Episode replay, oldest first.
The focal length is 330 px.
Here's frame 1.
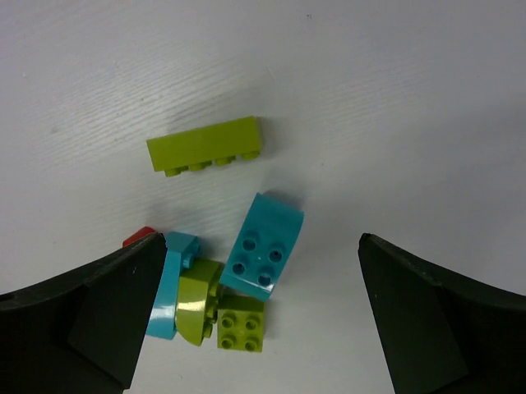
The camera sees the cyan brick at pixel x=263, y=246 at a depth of 18.5 cm.
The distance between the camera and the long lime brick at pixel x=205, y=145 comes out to 18.3 cm.
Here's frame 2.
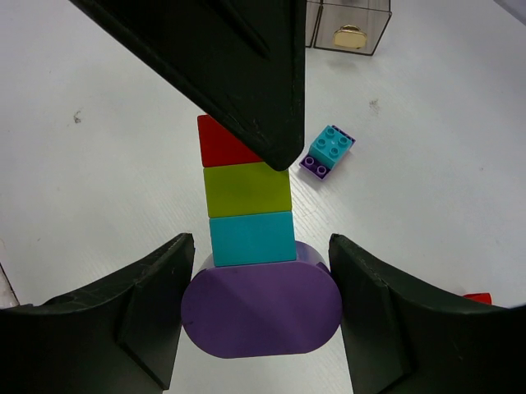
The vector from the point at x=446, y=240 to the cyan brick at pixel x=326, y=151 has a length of 15.8 cm.
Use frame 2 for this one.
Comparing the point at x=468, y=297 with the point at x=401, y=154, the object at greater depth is the point at x=401, y=154.
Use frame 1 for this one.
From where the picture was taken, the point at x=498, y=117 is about 19.2 cm away.
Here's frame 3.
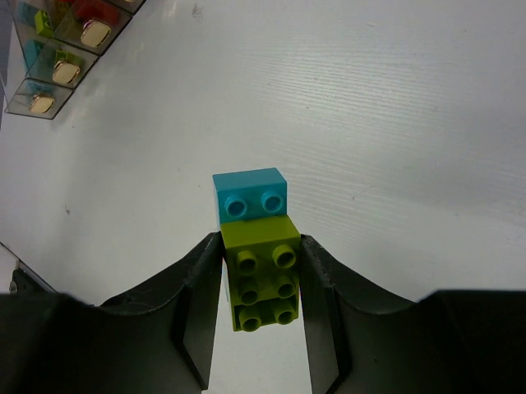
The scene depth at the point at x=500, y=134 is 21.6 cm.
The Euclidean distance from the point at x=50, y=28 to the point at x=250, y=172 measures 50.5 cm.
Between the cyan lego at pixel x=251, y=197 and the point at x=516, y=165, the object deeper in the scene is the point at x=516, y=165.
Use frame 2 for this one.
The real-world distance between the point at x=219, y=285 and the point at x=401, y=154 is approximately 31.5 cm.
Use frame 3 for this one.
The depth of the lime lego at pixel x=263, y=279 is 13.7 cm.
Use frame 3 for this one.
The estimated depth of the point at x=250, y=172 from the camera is 15.6 cm.
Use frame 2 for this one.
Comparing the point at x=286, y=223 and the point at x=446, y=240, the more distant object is the point at x=446, y=240.
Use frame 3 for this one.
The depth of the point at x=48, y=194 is 53.6 cm.
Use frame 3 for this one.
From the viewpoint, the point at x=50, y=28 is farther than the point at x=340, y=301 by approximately 40.5 cm.
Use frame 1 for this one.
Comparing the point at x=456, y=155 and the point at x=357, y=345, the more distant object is the point at x=357, y=345.
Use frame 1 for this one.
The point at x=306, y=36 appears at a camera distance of 19.2 cm.
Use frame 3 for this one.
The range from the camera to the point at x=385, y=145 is 25.5 cm.
